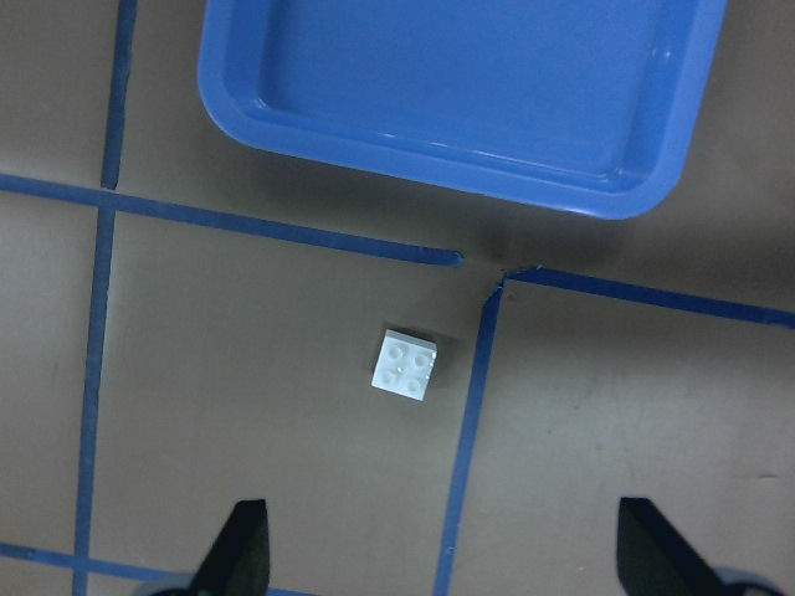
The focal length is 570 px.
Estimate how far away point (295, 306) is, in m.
0.34
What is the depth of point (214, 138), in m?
0.32
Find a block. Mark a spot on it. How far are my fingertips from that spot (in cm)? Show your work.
Where the fingertips would meet: at (445, 506), depth: about 16.0 cm
Block: at (405, 366), depth: about 34.1 cm
Forward = object depth - fingertip depth = 34.1 - 16.0 = 18.1 cm
Right of the fingertips: about -1.0 cm
Down from the fingertips: about -1.7 cm
Straight-line distance = sqrt(forward^2 + right^2 + down^2) = sqrt(18.1^2 + (-1.0)^2 + (-1.7)^2) = 18.2 cm
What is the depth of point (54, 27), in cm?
31.5
